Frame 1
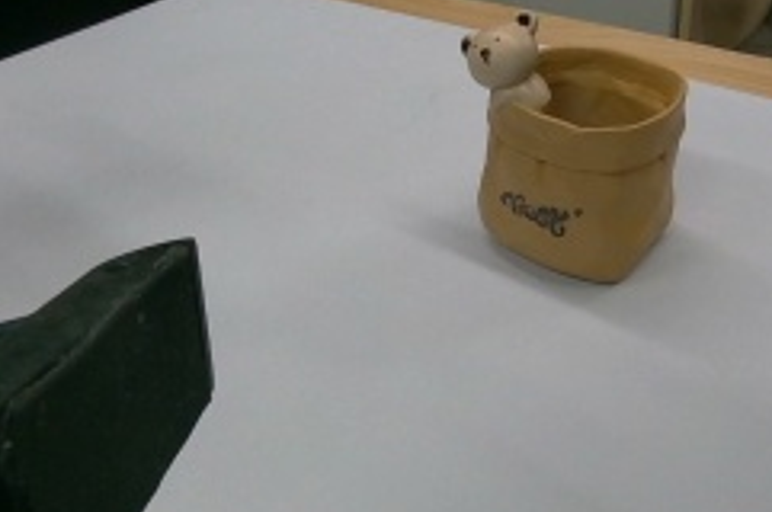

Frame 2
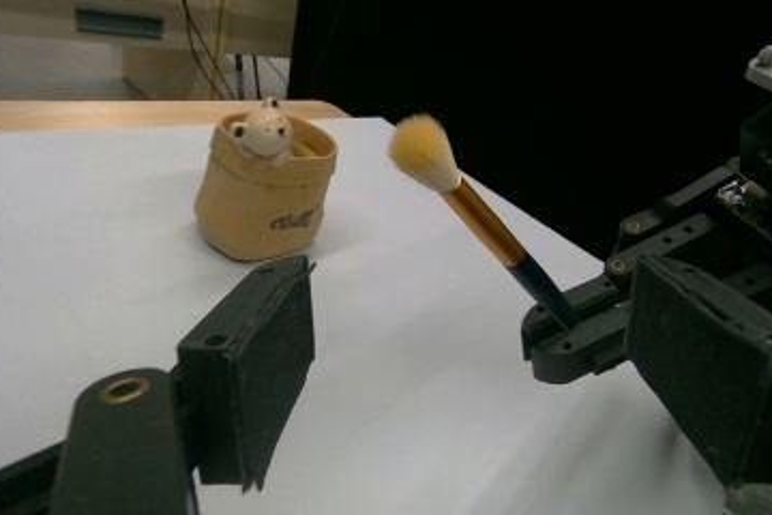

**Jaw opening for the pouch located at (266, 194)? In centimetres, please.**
7.4 centimeters

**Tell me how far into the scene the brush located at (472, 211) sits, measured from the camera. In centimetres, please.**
11.3 centimeters

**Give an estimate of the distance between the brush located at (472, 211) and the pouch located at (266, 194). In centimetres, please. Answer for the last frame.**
19.9 centimeters

